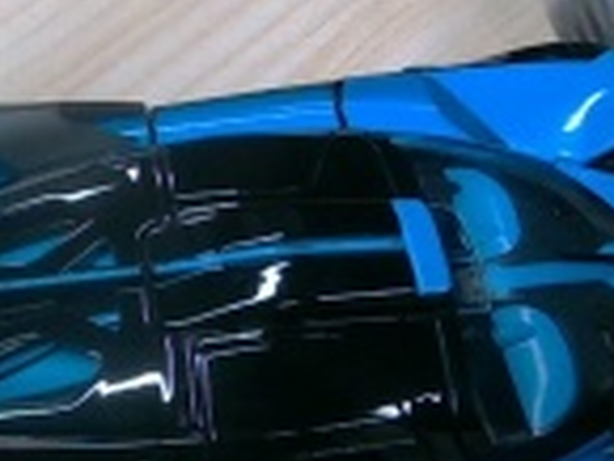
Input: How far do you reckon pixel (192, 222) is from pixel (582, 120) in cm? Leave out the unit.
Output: 5.5
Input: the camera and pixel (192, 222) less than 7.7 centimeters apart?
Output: no
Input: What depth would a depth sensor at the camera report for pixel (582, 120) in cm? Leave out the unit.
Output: 12.8
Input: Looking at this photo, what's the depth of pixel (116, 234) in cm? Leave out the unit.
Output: 10.0
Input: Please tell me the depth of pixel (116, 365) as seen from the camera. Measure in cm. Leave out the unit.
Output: 9.4
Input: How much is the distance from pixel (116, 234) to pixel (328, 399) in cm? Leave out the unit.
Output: 2.9
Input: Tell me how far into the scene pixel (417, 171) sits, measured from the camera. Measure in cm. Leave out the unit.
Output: 11.3
